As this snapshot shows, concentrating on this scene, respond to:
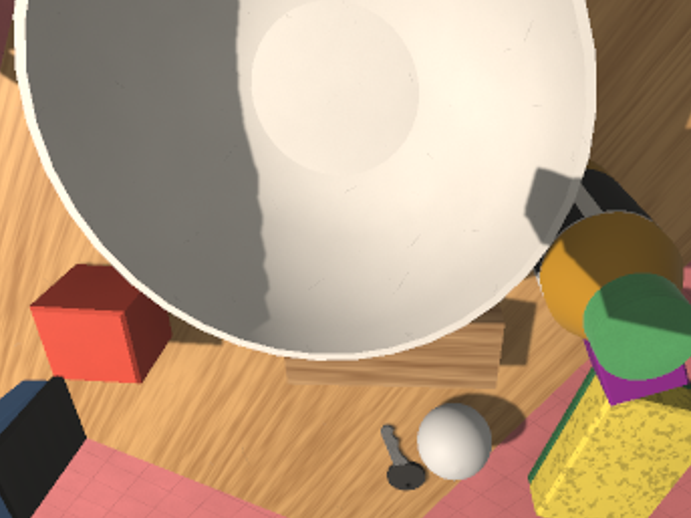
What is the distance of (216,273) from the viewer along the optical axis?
0.22 meters

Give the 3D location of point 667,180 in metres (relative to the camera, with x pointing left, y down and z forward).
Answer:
(-0.140, -0.034, 0.223)

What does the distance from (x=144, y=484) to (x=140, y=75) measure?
0.865 feet

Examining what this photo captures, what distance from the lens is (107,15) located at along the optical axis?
0.18 metres

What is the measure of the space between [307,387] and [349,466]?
6.6 cm

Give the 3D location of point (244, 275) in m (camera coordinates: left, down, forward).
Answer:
(0.040, 0.007, 0.223)

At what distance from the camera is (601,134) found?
0.22 metres

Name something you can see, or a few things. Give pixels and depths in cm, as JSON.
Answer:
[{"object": "bowl", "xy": [309, 105], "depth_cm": 22.3}, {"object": "cube", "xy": [99, 327], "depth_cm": 24.2}, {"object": "ball", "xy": [454, 442], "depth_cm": 26.2}, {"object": "sponge", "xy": [619, 454], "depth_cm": 26.3}, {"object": "key", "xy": [401, 466], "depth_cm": 31.8}, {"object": "bottle", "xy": [619, 283], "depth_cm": 15.0}]

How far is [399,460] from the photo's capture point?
0.32 meters

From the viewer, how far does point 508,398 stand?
0.947 feet

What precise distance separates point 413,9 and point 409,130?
0.146 ft

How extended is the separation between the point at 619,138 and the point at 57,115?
20.6 cm

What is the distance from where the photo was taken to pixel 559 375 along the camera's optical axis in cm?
27.8

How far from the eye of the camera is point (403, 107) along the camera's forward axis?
0.716 ft

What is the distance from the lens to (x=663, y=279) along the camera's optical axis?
149 mm
